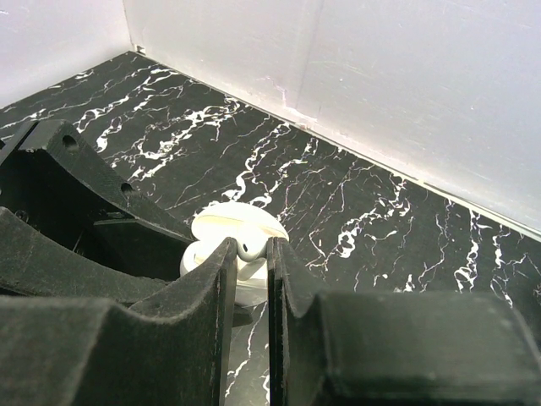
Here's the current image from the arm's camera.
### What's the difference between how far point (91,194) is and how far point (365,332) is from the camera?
approx. 0.113m

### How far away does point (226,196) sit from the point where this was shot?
approx. 0.467m

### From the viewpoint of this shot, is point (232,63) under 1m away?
yep

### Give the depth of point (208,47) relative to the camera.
approx. 0.623m

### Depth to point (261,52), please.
approx. 0.575m

